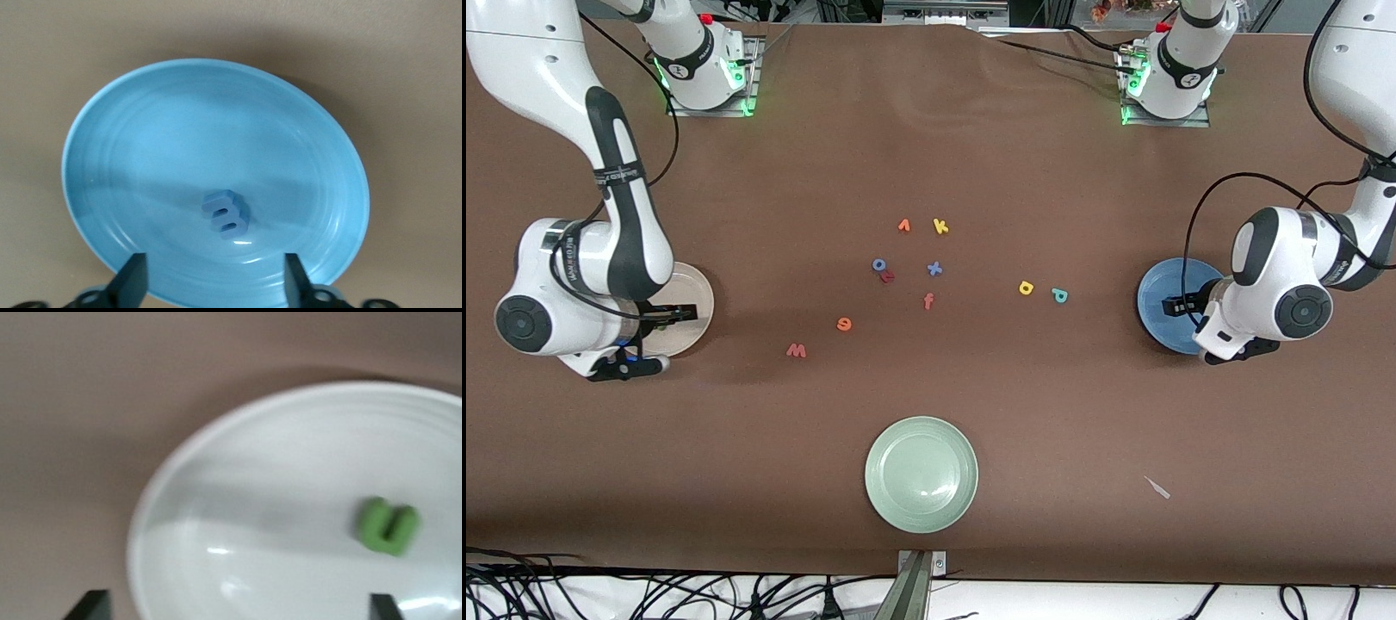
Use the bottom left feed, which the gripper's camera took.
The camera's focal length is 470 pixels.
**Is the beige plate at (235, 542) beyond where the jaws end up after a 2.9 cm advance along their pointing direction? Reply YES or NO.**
YES.

